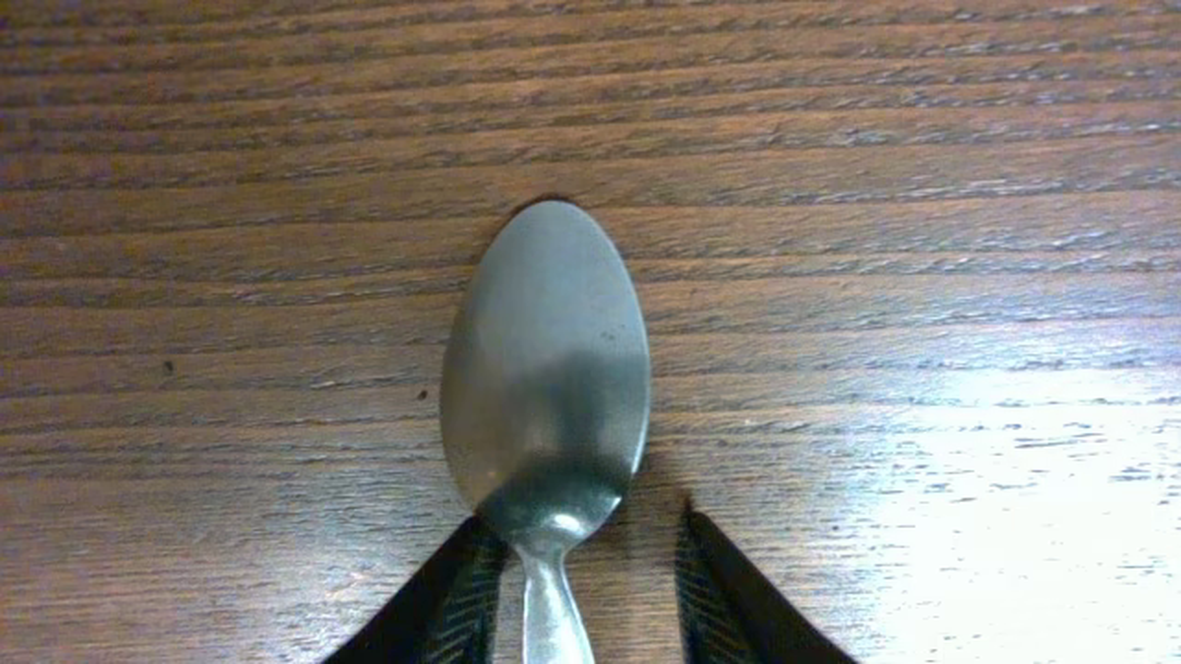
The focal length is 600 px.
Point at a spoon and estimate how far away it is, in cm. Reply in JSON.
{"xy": [547, 375], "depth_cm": 8.1}
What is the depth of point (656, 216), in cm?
8.2
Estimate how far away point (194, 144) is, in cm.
7.9
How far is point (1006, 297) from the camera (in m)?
0.086
